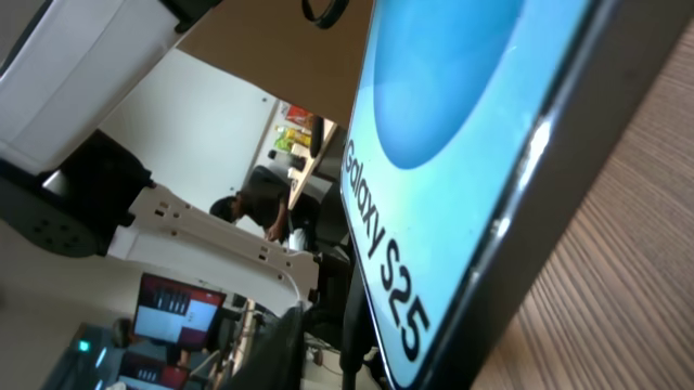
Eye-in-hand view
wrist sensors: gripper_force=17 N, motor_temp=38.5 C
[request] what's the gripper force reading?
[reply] The gripper force is 17 N.
[request] Please tell me the depth of pixel [258, 127] as seen from the camera. I need it in mm. Number only.
[reply] 2737
[request] So how far away from us is the phone at [455, 108] in this picture, in mm? Number only.
[reply] 41
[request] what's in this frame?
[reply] A tilted close-up of a dark-edged item with a light blue face reading "Galaxy S25", with white and black robot arm parts, a person and some monitors behind it.
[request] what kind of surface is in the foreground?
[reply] Brown wood-grain tabletop
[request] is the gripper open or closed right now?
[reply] Can't tell, the gripper's jaws aren't clearly visible here.
